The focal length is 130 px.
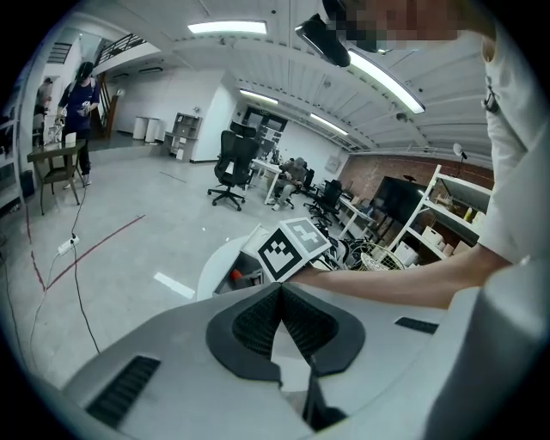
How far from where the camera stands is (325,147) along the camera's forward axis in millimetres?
4234

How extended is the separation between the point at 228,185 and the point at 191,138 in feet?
7.22

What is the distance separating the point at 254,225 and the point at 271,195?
1260 millimetres

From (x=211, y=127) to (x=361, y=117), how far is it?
12.517 feet

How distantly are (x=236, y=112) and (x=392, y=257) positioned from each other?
5398mm

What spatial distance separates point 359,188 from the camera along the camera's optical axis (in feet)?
11.25

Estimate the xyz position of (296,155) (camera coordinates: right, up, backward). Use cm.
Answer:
(68.5, 236.6, -443.2)

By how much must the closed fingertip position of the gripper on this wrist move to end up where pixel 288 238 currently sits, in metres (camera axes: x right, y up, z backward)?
(0.007, 0.028, -0.067)

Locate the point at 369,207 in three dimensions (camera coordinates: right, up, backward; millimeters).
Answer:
(1967, 260, -2415)

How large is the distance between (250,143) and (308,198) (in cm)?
347.5

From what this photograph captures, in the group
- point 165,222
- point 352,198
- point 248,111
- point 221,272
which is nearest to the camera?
point 221,272

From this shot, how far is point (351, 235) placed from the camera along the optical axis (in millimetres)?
3007

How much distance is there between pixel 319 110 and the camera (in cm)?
286.8

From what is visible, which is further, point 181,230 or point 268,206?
point 268,206

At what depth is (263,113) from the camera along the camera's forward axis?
12.953 feet

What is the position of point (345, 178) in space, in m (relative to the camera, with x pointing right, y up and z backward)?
(2.517, 1.543, -4.392)

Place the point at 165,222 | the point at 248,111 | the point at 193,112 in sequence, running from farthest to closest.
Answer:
the point at 248,111, the point at 193,112, the point at 165,222

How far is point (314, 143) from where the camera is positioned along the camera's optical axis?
13.851ft

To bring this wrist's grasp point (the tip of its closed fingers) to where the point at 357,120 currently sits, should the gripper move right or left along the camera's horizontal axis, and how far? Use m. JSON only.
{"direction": "right", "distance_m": 2.058}

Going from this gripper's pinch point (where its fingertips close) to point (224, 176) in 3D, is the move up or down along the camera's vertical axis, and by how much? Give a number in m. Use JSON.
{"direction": "up", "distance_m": 0.623}

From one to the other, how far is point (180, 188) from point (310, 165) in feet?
13.87

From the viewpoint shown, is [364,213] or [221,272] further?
[364,213]

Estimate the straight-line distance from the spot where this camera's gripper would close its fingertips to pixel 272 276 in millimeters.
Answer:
75

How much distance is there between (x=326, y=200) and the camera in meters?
3.08

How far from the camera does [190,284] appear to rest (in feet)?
2.54

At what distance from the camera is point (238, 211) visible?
1.88 m

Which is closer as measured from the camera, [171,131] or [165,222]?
[165,222]
